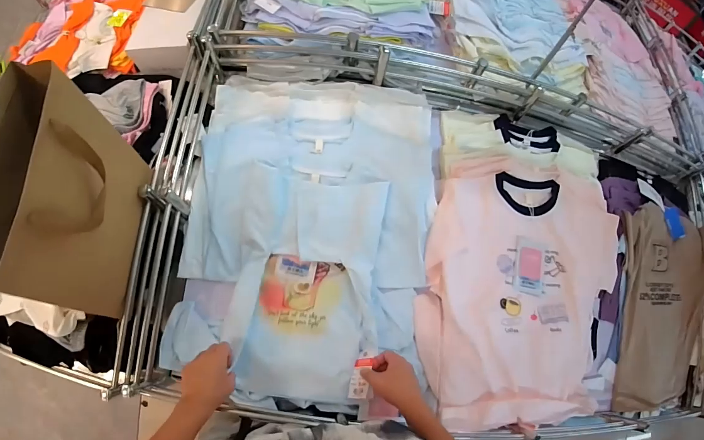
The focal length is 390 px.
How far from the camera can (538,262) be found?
0.79 m

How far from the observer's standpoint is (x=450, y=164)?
2.700 ft

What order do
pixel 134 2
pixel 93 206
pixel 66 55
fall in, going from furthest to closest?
pixel 134 2 > pixel 66 55 > pixel 93 206

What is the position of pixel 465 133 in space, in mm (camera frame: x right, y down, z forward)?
(270, -200, 858)

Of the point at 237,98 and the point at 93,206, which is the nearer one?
the point at 93,206

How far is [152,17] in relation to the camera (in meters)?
0.77

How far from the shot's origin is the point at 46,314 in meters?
0.54

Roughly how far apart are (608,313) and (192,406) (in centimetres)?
97.0

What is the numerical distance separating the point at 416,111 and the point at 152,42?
2.084 feet

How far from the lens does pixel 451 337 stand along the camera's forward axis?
0.70 metres

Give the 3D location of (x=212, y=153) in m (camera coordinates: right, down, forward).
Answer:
(-0.285, -0.144, 0.761)

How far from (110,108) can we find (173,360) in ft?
1.98

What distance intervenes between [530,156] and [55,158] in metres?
0.93

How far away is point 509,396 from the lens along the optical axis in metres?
0.65

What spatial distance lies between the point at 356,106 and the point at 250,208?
0.33 m

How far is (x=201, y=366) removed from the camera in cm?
53.4

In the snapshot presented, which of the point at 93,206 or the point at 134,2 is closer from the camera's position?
the point at 93,206

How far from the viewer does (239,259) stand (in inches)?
28.58

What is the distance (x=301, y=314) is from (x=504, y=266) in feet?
1.44

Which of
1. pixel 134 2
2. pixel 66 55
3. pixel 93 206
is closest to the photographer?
pixel 93 206

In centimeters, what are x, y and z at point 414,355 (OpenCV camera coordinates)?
(13.0, 25.8, 71.9)

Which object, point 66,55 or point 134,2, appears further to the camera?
point 134,2

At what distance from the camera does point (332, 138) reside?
807 millimetres
